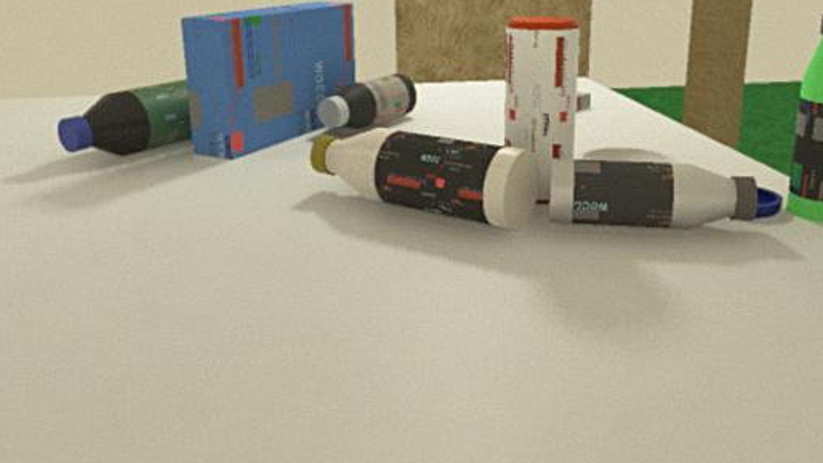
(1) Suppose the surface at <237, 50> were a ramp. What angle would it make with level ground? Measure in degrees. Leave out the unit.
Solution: 90
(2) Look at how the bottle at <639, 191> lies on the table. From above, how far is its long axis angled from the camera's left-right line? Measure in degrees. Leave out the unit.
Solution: 11
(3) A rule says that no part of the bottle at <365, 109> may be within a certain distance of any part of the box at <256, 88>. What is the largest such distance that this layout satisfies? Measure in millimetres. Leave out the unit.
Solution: 7
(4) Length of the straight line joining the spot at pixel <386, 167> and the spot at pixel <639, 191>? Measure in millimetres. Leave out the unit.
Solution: 174
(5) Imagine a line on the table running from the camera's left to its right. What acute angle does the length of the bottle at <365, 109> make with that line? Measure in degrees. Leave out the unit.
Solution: 53
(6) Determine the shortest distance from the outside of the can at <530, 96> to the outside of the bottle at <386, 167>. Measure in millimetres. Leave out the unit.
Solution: 17
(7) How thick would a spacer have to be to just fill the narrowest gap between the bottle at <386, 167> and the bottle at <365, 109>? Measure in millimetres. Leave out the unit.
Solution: 144
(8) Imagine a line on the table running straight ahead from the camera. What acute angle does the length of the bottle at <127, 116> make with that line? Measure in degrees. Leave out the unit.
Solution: 36
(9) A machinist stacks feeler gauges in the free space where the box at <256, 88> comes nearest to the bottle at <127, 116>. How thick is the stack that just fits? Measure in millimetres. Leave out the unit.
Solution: 16
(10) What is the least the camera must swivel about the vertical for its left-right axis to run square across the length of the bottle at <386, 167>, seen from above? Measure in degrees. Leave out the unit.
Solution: 55
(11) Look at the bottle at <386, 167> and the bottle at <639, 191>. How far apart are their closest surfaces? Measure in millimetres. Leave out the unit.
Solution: 8
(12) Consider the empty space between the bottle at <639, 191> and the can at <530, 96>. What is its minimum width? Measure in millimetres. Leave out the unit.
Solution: 9
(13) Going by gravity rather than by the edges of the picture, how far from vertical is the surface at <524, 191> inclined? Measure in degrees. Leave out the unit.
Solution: 0
